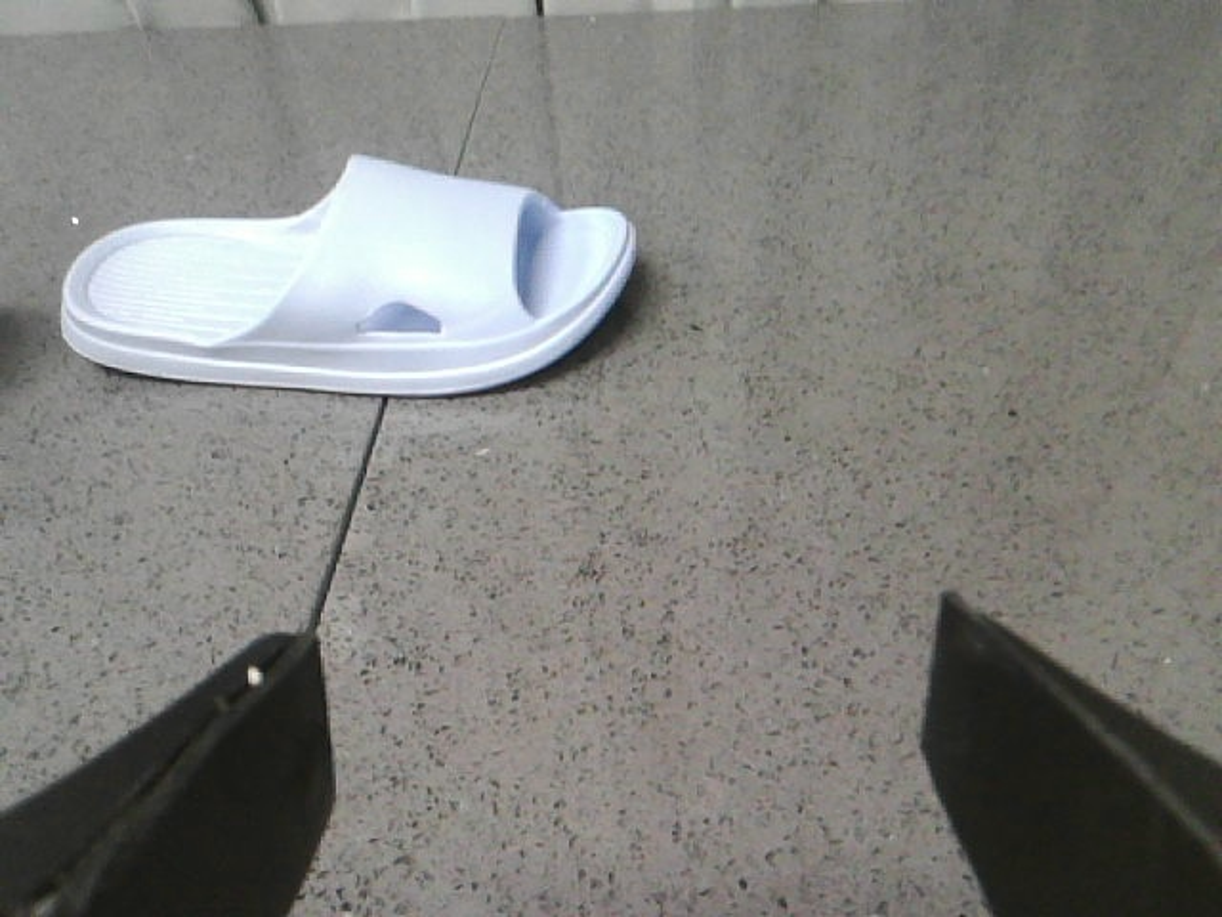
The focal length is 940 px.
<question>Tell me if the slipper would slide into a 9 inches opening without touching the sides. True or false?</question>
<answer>true</answer>
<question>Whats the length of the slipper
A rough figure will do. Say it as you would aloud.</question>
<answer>nine inches</answer>
